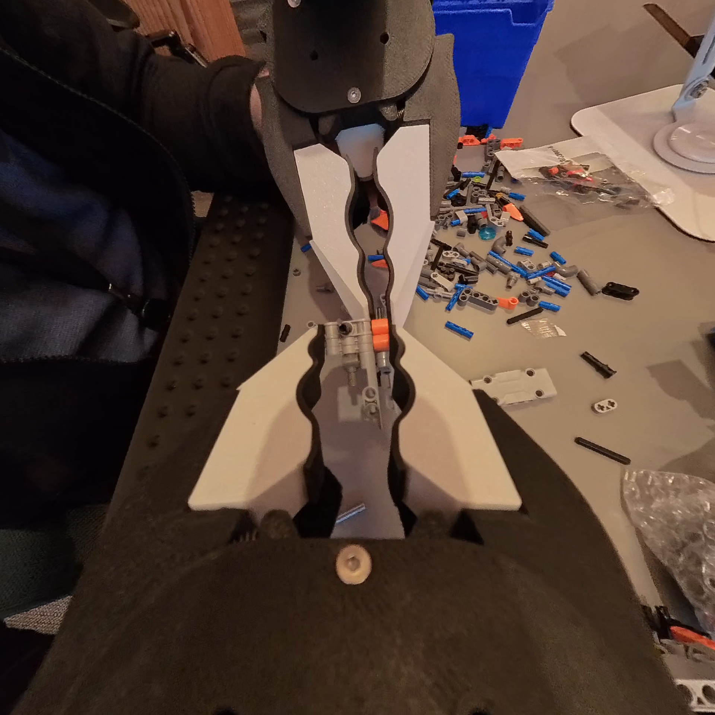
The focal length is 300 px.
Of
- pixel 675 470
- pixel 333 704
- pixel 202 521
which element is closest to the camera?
pixel 333 704

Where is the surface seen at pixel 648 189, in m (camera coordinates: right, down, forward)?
(0.277, -0.159, 0.285)

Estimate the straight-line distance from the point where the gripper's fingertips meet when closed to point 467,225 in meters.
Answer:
0.221

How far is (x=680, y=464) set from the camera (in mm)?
194

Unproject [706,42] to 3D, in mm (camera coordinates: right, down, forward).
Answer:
(336, -304, 289)

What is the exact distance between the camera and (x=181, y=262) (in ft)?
1.098

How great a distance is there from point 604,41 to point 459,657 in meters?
0.709

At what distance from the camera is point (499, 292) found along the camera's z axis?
0.872 feet

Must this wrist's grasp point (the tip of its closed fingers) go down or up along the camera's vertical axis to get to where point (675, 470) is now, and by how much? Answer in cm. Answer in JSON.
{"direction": "down", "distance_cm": 8.7}

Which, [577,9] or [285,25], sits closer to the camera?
[285,25]

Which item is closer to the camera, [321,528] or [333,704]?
[333,704]

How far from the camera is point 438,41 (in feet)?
0.420

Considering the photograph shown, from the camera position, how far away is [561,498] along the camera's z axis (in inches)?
2.51

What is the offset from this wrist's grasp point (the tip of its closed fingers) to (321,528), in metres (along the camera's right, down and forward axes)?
(-0.025, 0.128, 0.046)

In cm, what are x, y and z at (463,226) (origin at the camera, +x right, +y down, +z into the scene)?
(10.7, -13.2, 30.3)

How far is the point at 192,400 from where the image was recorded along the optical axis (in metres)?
0.228

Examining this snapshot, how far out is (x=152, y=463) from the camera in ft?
0.692

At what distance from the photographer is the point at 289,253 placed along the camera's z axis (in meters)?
0.306

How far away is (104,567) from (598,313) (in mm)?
319

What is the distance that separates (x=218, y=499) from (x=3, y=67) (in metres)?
0.303

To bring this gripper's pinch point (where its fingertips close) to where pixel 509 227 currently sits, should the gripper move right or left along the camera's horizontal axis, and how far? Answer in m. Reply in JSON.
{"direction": "right", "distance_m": 0.150}

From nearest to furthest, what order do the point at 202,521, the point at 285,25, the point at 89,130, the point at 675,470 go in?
the point at 202,521 → the point at 285,25 → the point at 675,470 → the point at 89,130

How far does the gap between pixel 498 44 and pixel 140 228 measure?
1.347 ft

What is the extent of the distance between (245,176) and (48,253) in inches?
7.14

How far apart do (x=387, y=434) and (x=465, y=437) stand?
15.0 cm

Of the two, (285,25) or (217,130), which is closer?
(285,25)

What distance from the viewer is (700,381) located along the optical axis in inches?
8.45
